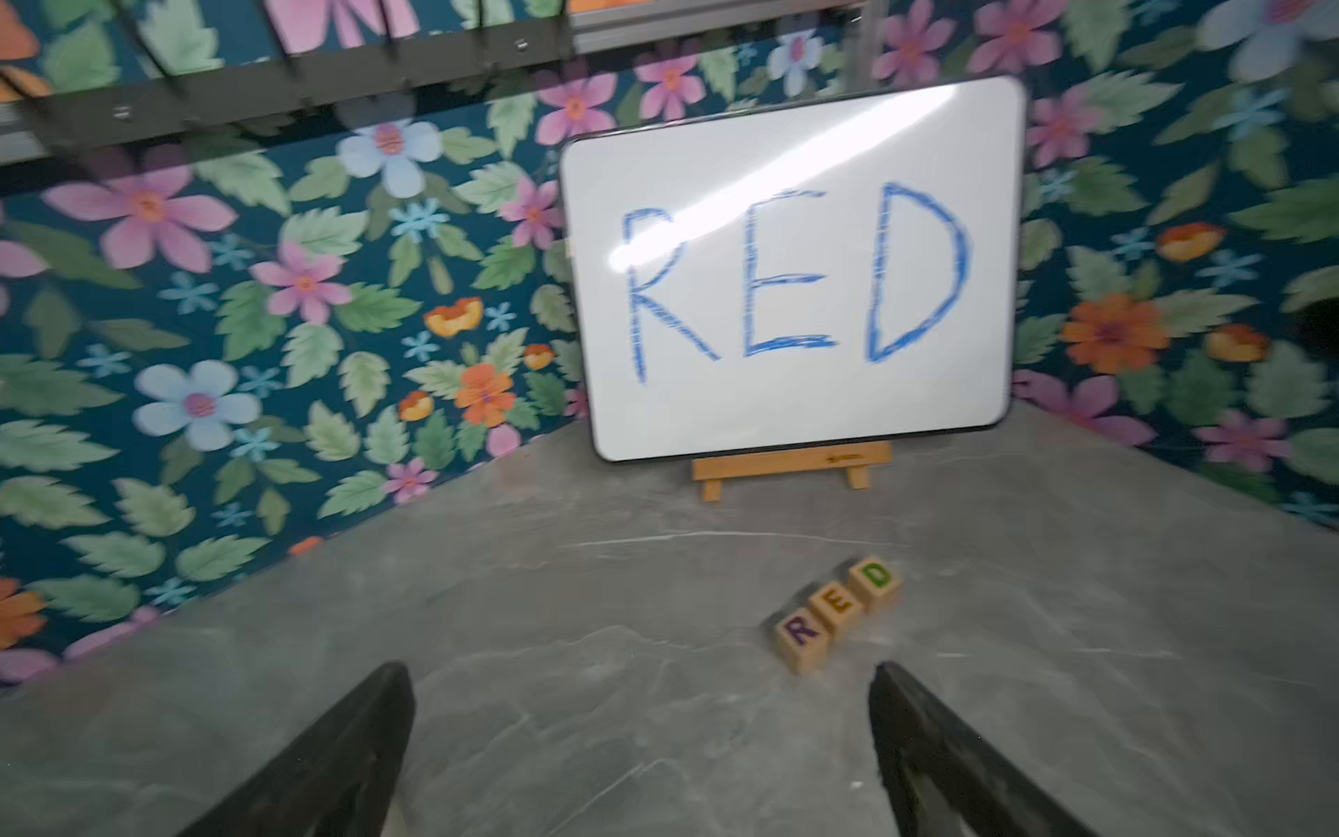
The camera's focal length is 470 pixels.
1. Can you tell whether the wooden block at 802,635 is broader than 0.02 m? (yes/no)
yes
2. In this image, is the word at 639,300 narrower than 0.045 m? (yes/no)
no
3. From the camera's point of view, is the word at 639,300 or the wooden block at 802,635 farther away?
the word
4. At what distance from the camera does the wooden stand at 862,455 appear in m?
0.467 m
